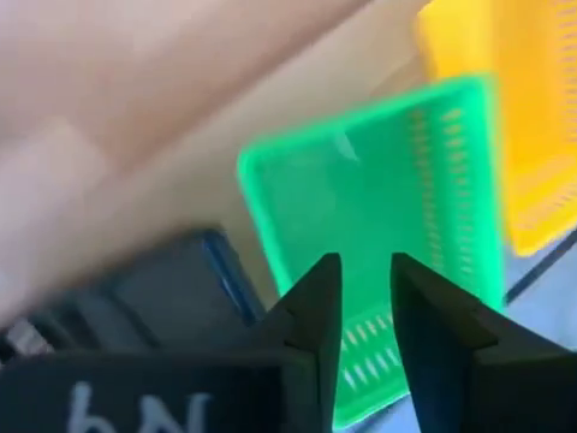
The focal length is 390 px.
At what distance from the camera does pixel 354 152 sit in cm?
23.4

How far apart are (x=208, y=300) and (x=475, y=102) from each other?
7.25 inches

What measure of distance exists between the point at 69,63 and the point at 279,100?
11.2 cm

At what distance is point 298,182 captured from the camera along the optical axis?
0.230 metres

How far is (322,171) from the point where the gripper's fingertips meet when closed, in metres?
0.133

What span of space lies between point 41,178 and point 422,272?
0.221m

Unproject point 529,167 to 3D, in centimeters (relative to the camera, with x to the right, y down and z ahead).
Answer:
(18.3, -3.7, 27.7)

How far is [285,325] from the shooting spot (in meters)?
0.067

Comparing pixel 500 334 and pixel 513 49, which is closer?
pixel 500 334

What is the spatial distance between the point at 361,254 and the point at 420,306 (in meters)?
0.180

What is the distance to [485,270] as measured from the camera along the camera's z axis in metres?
0.217

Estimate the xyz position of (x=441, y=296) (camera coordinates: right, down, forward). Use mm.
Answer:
(32, 17, 77)

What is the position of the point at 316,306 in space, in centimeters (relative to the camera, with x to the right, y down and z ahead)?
(0.6, 1.8, 7.6)

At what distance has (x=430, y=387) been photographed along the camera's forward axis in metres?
0.073

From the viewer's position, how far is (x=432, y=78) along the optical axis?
23.6cm

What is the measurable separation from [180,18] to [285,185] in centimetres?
11.0

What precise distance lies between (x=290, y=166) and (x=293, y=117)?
0.028 meters

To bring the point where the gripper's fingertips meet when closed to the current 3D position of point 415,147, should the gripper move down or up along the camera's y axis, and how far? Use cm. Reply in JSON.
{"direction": "up", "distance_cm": 6.2}

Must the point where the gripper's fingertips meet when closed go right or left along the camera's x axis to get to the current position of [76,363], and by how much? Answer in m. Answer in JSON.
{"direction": "left", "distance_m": 0.039}

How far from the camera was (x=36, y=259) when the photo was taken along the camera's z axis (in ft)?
0.789

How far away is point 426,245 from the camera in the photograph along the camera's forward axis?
0.264 meters

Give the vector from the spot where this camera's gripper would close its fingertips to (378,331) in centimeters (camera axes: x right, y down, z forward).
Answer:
(4.2, 6.2, 15.6)

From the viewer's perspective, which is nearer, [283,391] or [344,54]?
[283,391]

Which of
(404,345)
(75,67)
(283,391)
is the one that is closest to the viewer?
(283,391)

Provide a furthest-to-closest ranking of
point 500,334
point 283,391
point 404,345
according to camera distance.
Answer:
point 404,345
point 500,334
point 283,391

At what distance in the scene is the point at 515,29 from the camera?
0.245 meters
